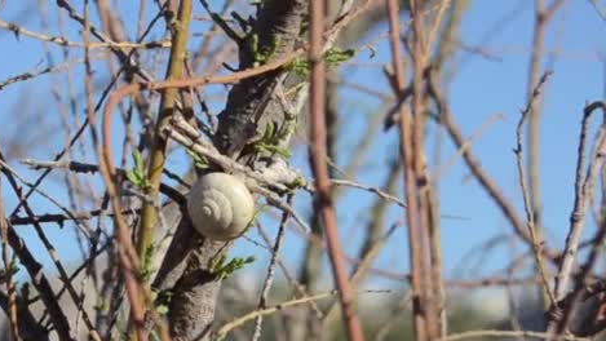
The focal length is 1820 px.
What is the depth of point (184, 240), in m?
0.43
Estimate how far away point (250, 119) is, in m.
0.43
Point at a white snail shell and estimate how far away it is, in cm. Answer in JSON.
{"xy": [220, 206], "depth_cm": 40.0}
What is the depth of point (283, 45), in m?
0.43
